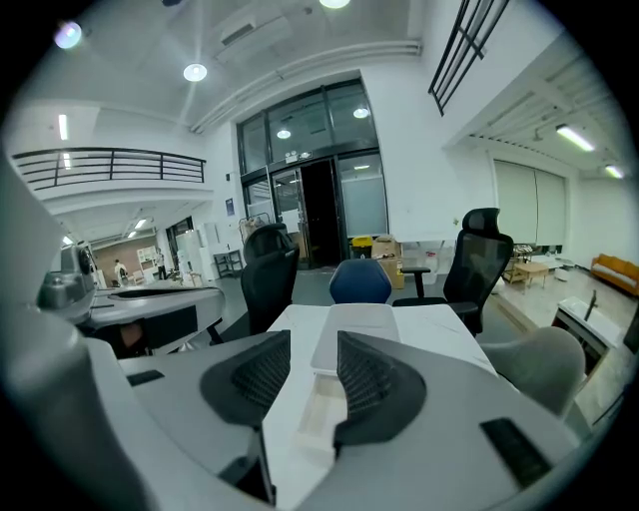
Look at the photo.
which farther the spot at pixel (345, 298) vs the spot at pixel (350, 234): The spot at pixel (350, 234)
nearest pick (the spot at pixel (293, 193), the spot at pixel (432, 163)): The spot at pixel (432, 163)
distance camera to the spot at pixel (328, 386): 0.26 m
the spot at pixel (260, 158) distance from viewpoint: 3.35 m
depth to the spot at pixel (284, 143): 3.08 m
